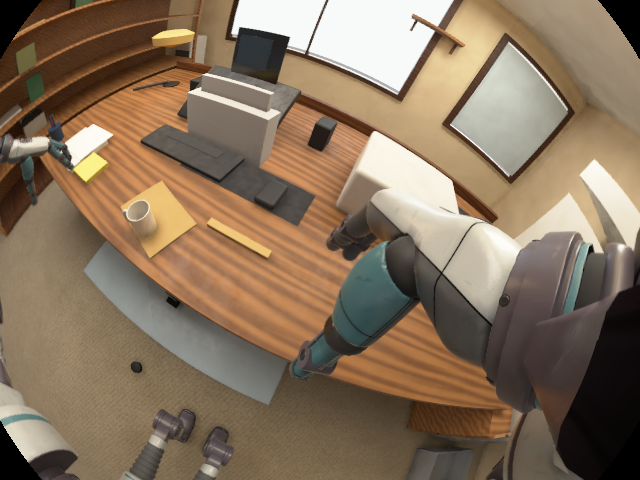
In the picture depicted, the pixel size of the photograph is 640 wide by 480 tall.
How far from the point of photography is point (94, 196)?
1.799 ft

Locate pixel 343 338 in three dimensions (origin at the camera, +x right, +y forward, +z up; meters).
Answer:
(0.013, 0.112, -0.054)

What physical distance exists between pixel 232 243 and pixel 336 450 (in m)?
1.36

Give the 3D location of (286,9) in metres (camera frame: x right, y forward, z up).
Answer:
(-0.444, 1.761, 3.053)

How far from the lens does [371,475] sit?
0.84 metres

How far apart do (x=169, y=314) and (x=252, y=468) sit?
1.05 m

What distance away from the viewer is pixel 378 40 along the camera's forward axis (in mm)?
1853

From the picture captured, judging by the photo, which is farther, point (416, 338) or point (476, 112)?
point (476, 112)

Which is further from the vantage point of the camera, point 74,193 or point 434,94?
point 434,94

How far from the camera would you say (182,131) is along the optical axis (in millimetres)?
855

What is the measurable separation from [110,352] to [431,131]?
3955mm

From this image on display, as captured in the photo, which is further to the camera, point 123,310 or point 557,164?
point 557,164

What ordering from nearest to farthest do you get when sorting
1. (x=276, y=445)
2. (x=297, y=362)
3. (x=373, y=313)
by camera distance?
(x=373, y=313) → (x=297, y=362) → (x=276, y=445)

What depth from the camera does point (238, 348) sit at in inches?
44.08

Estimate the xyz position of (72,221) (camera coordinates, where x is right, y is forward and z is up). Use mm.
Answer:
(-2069, 1001, 155)

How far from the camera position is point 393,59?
6.514 ft

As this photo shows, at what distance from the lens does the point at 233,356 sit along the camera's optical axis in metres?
1.08

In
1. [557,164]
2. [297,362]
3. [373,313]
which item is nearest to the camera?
[373,313]

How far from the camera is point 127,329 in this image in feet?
2.97

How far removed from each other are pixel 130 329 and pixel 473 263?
1.56 metres

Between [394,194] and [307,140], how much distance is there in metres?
1.15

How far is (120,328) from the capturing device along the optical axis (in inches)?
34.80

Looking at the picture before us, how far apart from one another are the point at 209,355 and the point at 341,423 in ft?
2.96
